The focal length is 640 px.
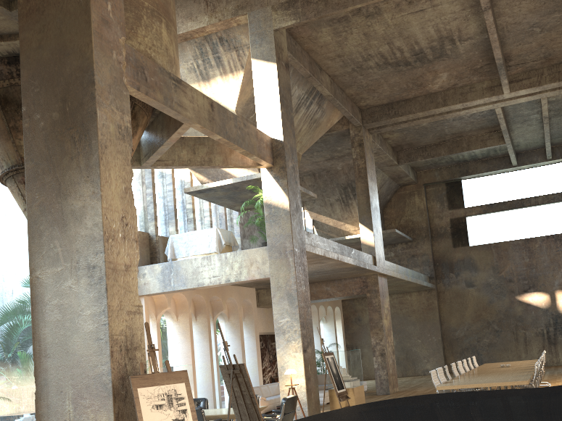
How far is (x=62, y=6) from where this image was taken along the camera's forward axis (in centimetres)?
791

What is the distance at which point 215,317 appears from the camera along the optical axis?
19.2 metres

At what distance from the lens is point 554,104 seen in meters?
22.4

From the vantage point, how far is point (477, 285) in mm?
28003

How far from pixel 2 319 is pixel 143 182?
38.4 m

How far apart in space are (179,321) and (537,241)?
1720cm

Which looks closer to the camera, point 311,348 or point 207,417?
point 207,417

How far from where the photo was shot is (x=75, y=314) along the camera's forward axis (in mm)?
7129

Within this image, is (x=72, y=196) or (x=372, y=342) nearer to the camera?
(x=72, y=196)

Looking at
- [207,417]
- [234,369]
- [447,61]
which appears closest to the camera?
[234,369]

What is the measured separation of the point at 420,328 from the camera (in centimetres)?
2838

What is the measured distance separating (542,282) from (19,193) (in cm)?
2278

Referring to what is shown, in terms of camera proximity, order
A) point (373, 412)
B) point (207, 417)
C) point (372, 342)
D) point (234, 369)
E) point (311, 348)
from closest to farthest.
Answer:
1. point (373, 412)
2. point (234, 369)
3. point (207, 417)
4. point (311, 348)
5. point (372, 342)

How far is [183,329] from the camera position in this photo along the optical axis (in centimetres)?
1731

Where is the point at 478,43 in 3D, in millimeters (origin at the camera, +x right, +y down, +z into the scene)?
(5315, -4464, 17418)

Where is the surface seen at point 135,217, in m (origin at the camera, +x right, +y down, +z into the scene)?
(-1.73, 0.09, 7.73)

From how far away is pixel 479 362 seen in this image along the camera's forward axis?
89.8 ft

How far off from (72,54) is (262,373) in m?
14.9

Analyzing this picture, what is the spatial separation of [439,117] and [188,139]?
34.2ft

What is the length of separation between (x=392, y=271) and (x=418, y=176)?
9280 millimetres

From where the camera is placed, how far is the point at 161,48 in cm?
1087

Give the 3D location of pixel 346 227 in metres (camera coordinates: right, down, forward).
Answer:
(2.90, 0.77, 27.95)
